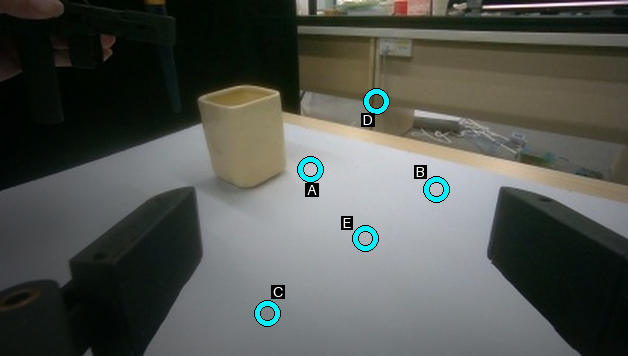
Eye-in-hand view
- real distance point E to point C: 4.8 inches
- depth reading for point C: 9.8 inches
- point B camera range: 15.5 inches
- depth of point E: 12.6 inches
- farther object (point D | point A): point D
